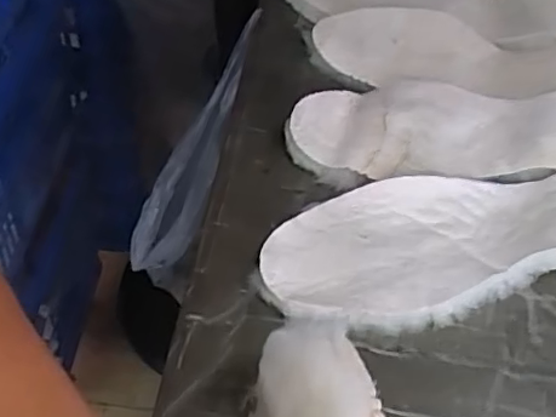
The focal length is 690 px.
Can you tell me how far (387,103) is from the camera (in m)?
0.515

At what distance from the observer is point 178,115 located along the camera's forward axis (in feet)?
3.403

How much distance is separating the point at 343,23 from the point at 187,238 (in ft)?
0.825

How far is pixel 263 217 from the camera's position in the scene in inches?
18.02

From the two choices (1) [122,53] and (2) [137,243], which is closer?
(2) [137,243]

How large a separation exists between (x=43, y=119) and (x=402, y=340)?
616 millimetres

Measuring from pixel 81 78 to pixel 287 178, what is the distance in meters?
0.669

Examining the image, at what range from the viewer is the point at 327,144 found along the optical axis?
1.596 ft

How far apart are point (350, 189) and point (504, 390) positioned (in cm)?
15.7

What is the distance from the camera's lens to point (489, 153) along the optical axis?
0.495 meters

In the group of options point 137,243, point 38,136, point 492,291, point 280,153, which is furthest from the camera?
point 38,136

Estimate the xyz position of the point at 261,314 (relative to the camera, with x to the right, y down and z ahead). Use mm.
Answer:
(-10, 63, 412)

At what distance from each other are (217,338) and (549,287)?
219mm

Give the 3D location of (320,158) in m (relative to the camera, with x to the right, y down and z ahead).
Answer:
(0.029, -0.035, 0.479)

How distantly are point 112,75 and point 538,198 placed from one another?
2.401ft

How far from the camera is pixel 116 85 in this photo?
3.444ft

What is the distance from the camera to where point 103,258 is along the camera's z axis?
4.330 feet

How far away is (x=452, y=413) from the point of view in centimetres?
38.5

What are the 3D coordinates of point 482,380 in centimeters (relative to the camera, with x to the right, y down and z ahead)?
(12.0, 10.0, 40.1)

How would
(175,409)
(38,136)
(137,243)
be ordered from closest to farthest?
(175,409) → (137,243) → (38,136)

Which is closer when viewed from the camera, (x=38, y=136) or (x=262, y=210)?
(x=262, y=210)

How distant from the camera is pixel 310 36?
22.08 inches

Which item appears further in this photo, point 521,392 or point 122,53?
point 122,53
